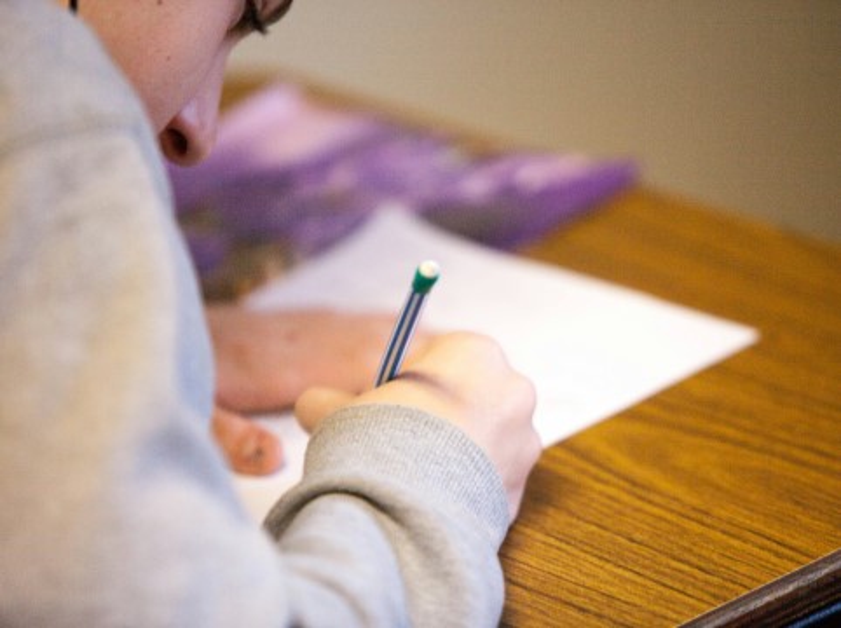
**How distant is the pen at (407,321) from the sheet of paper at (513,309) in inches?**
8.1

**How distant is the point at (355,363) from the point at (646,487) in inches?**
6.3

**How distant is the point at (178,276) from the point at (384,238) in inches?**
16.9

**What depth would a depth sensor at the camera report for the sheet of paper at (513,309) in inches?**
39.4

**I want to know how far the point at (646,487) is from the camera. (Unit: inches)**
32.9

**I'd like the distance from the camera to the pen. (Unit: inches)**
31.5

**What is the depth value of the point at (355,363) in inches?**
36.4

